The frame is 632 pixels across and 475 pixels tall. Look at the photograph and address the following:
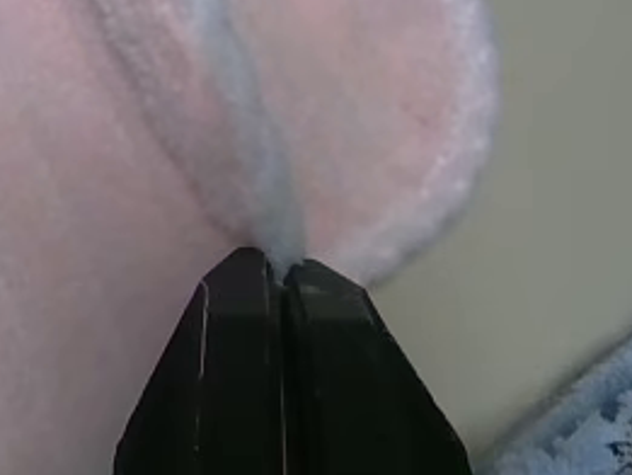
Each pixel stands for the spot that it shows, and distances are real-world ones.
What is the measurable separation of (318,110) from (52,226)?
0.216 feet

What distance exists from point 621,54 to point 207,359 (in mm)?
163

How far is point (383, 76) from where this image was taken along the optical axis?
20.0cm

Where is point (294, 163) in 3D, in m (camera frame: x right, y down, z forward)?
(-0.005, -0.015, 0.190)

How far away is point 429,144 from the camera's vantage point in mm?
205

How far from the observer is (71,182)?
0.148 meters

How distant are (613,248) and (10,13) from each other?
14.8 cm

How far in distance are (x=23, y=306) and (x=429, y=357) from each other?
3.50 inches

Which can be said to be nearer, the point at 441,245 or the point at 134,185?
the point at 134,185

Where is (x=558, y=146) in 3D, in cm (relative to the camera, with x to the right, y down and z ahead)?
(5.3, -2.0, 22.1)

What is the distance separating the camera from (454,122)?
0.208m

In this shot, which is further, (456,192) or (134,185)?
(456,192)

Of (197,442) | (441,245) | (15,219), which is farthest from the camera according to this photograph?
(441,245)

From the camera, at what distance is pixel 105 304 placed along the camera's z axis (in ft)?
0.503

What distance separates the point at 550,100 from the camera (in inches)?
8.70

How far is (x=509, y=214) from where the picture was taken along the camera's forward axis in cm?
21.5

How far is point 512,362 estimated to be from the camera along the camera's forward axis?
8.46 inches

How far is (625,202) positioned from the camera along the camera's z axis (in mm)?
231

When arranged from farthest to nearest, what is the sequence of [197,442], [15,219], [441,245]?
[441,245] > [15,219] > [197,442]

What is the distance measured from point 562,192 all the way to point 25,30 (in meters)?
0.128

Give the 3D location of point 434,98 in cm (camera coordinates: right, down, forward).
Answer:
(2.4, -2.9, 20.6)

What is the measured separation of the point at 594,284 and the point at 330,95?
0.078 metres

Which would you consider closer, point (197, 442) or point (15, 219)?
point (197, 442)
